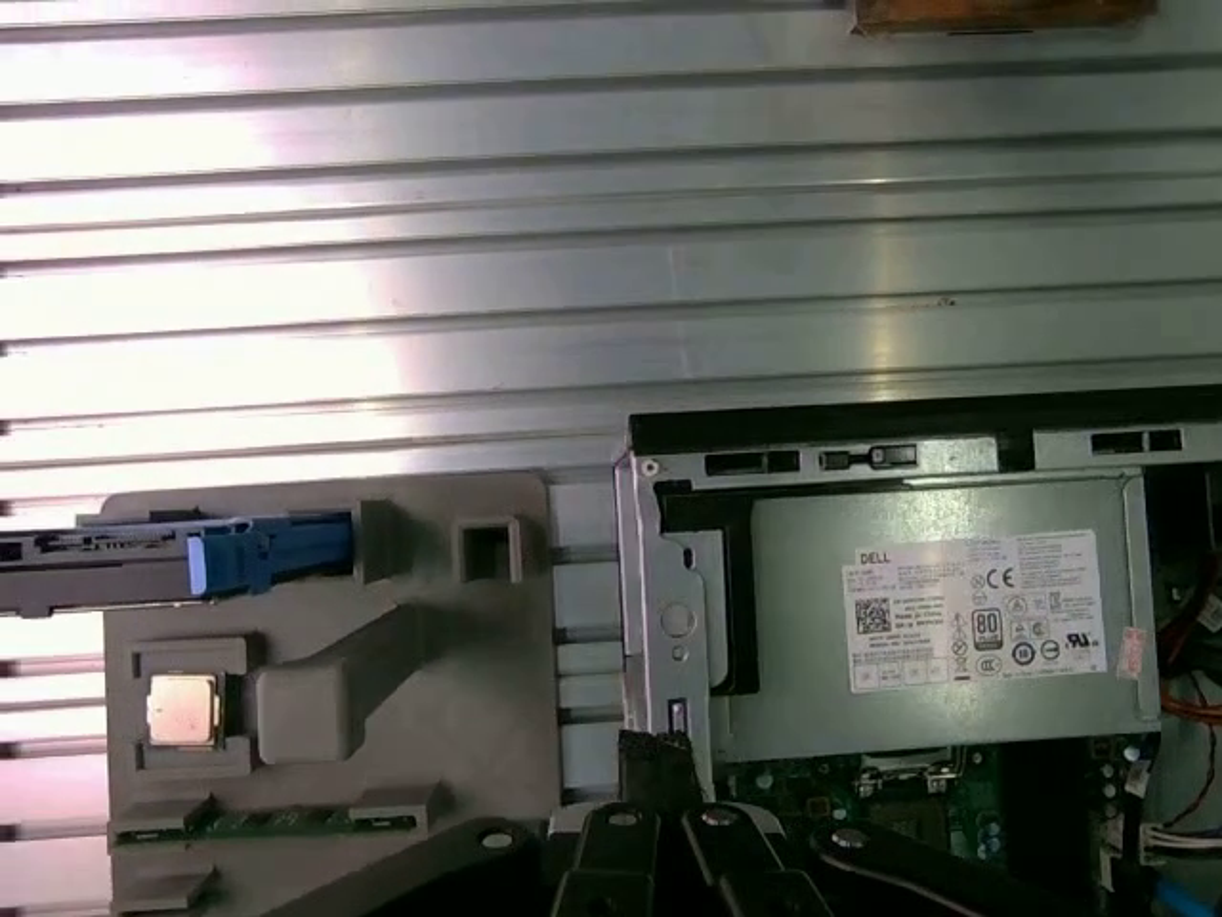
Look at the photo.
[INFO] width of the processor chip located at (x=184, y=702) in scene: 33 mm
